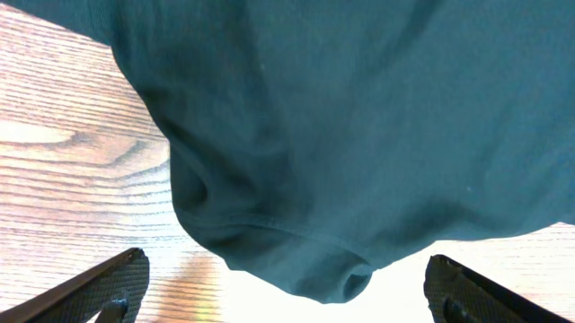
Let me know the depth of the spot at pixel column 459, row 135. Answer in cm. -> approximately 22 centimetres
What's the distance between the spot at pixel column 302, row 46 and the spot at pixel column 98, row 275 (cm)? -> approximately 16 centimetres
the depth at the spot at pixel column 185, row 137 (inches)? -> approximately 7 inches
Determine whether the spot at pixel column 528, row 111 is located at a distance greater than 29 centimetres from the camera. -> no
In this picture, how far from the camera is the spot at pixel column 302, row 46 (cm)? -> approximately 18 centimetres
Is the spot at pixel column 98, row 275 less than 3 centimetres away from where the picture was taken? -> no
